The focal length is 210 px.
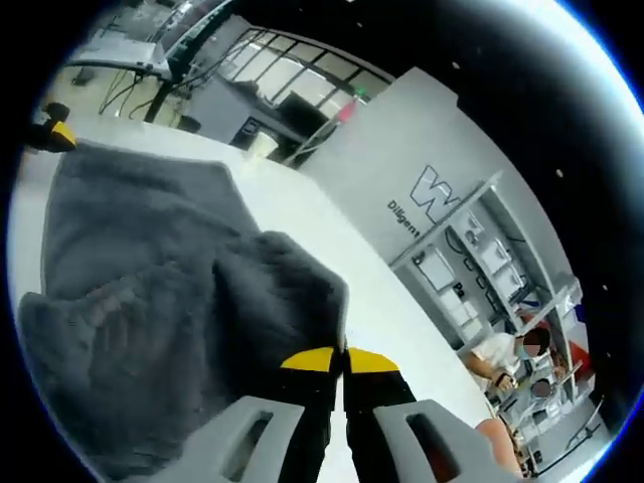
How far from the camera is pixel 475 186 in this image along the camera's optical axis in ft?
6.907

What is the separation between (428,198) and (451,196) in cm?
30.0

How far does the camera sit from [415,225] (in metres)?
2.451

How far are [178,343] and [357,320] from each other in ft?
1.088

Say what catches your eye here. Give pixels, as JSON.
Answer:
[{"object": "towel", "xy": [152, 302]}]

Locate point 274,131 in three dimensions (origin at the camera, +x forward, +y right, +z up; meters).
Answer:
(1.981, -0.657, 1.303)

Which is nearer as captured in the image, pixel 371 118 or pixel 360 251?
pixel 360 251

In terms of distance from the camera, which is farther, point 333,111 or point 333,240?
point 333,111

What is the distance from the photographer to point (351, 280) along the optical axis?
514 mm

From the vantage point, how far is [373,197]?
2.564 metres

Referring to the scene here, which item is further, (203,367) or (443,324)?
(443,324)

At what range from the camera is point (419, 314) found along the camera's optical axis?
777 mm

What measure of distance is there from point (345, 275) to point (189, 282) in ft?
1.236

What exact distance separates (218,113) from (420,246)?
2.416 meters

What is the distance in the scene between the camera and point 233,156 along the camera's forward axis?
1.578ft

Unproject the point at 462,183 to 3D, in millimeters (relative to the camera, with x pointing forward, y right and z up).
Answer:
(2164, 1558, 823)

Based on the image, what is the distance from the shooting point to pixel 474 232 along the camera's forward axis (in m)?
1.748

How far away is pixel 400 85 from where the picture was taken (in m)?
2.042
